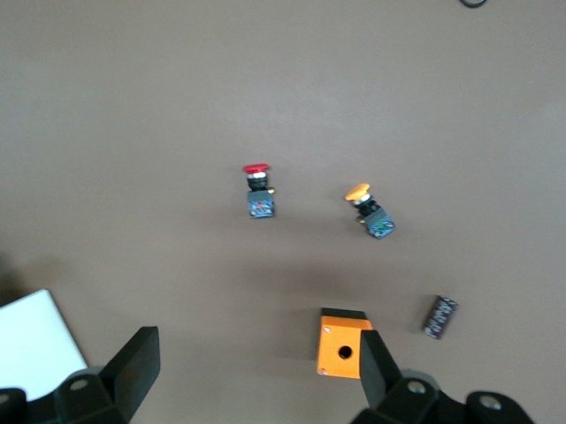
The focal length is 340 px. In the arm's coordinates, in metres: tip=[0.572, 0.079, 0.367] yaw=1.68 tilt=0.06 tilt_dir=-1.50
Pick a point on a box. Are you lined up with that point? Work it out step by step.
Box: pixel (344, 343)
Where the gripper would land: (291, 224)
Error right in the picture ≈ 0.078 m
Error up in the picture ≈ -0.166 m
Picture right, in the arm's axes = (cos(yaw), sin(yaw)) = (cos(1.68), sin(1.68)) = (-0.109, 0.994)
Picture up, in the arm's axes = (-sin(yaw), cos(yaw)) = (-0.994, -0.109)
Move = error right × picture right + error up × picture up = 0.078 × (-0.109, 0.994) + (-0.166) × (-0.994, -0.109) = (0.157, 0.096) m
New position = tip + move = (0.572, 0.079) + (0.157, 0.096) = (0.729, 0.175) m
Length of the move = √(0.157² + 0.096²) = 0.184 m
Lined up (within 0.02 m)? 0.184 ≥ 0.02, so no
